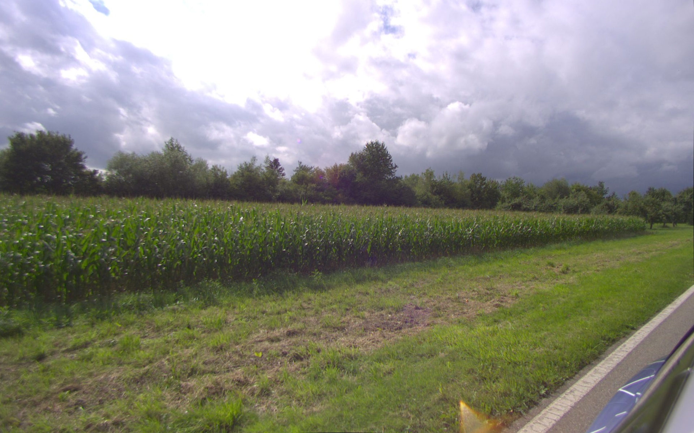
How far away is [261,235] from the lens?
9205 millimetres

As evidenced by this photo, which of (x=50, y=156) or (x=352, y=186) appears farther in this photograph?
(x=352, y=186)

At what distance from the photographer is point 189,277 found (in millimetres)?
8534

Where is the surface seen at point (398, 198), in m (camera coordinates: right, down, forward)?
(10.37, -2.37, 65.76)

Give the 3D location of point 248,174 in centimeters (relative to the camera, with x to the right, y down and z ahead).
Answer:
(-1507, -592, 5792)

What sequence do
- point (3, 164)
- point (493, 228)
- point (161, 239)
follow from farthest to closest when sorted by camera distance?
point (3, 164), point (493, 228), point (161, 239)

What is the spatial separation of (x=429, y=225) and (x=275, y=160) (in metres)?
63.1

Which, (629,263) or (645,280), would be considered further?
(629,263)

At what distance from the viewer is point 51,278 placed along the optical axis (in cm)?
630

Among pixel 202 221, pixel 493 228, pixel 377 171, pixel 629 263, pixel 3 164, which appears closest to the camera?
pixel 202 221

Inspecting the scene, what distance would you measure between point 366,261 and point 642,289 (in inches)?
275

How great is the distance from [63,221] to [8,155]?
53.9 m

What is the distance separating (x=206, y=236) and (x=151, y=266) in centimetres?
139

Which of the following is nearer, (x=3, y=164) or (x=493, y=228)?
(x=493, y=228)

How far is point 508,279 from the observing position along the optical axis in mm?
9557

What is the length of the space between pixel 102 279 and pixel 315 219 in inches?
240

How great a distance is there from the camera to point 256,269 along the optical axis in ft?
30.1

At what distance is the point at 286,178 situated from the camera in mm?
68499

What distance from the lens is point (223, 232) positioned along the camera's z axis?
8873mm

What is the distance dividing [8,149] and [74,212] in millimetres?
53537

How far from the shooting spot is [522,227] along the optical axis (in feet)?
59.6

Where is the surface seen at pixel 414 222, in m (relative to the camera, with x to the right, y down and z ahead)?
(2.66, 0.35, 13.36)

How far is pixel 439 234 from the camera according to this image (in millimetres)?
13727
